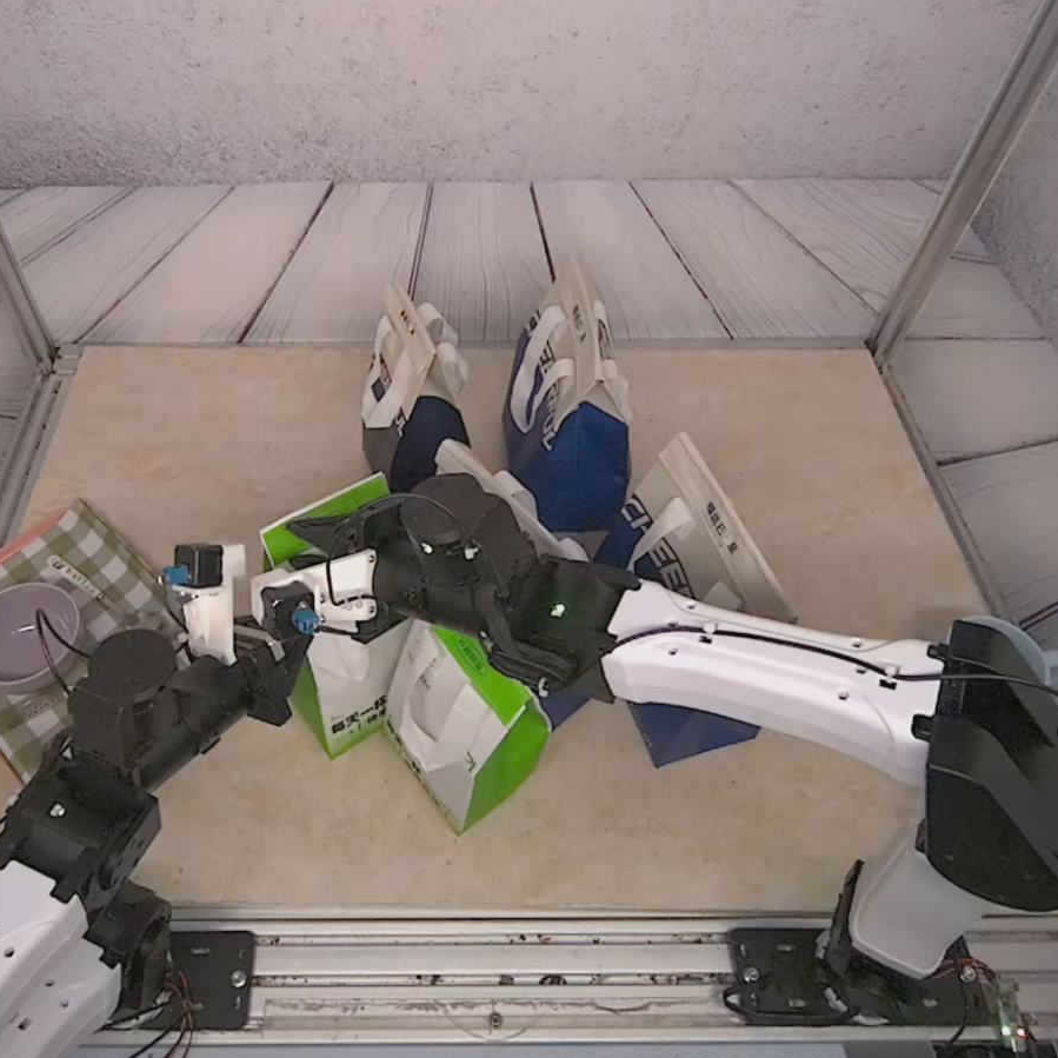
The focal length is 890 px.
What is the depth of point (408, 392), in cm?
89.4
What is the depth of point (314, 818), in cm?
83.6
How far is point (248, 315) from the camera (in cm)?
123.2
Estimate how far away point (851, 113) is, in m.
1.014
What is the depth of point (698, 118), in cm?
101.9
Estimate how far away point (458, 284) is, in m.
1.198
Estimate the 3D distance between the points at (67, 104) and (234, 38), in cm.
21.4
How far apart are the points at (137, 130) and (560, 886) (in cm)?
90.6
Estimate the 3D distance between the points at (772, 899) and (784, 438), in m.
0.563
